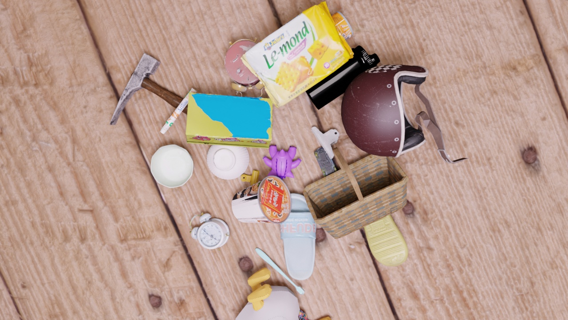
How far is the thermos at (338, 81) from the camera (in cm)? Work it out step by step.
Edges: (314, 105), (376, 54)
Actual size across the line of sight ≈ 21.0 cm
Size in pixels = sqrt((376 - 314)^2 + (105 - 54)^2) = 80 px
Focal length ≈ 410 px
Depth = focal length * actual size / size in pixels = 410 * 21.0 / 80 = 107.6 cm
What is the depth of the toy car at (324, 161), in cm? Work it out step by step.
Edges: (319, 147), (330, 173)
Actual size across the line of sight ≈ 7.9 cm
Size in pixels = sqrt((330 - 319)^2 + (173 - 147)^2) = 28 px
Depth = focal length * actual size / size in pixels = 410 * 7.9 / 28 = 115.7 cm
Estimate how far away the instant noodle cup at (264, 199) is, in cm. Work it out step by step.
Edges: (231, 200), (291, 199)
Actual size across the line of sight ≈ 15.5 cm
Size in pixels = sqrt((291 - 231)^2 + (200 - 199)^2) = 60 px
Depth = focal length * actual size / size in pixels = 410 * 15.5 / 60 = 105.9 cm
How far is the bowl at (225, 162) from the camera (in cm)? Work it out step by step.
Edges: (206, 161), (249, 161)
Actual size across the line of sight ≈ 11.6 cm
Size in pixels = 249 - 206 = 43 px
Depth = focal length * actual size / size in pixels = 410 * 11.6 / 43 = 110.6 cm
